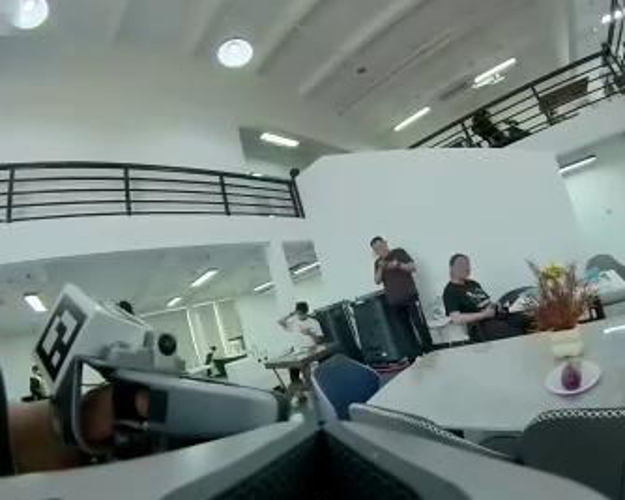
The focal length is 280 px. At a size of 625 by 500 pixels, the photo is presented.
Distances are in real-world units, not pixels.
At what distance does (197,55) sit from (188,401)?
668.3 centimetres

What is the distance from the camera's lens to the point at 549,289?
64.8 cm

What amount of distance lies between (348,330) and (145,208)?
3.570 meters

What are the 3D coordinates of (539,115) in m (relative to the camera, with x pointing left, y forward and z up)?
(-3.905, 3.968, 2.497)

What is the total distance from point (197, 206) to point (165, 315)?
12.219 feet

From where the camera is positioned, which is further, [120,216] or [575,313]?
[120,216]

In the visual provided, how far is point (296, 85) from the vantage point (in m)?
6.404

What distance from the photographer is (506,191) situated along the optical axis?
302.1 centimetres

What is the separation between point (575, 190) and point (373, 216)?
404.1 centimetres

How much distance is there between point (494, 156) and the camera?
10.319ft

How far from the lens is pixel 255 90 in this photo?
5998 mm

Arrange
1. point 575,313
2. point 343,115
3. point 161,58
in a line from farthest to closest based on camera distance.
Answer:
point 343,115, point 161,58, point 575,313

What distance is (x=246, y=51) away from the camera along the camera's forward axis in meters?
4.020

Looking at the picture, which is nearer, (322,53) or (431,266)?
(431,266)

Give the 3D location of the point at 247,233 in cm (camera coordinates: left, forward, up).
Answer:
(108.4, 473.6, 29.3)

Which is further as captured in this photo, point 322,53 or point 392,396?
point 322,53

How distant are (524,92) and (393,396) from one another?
610.8 centimetres

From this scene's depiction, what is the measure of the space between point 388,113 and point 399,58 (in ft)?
5.571

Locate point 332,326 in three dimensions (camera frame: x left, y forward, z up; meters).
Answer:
(-0.305, 4.303, -1.200)

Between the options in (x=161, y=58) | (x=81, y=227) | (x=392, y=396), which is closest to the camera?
(x=392, y=396)

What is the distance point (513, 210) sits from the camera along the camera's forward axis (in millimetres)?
2939

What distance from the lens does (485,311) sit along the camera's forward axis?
2031 mm

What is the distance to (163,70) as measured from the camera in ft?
15.320
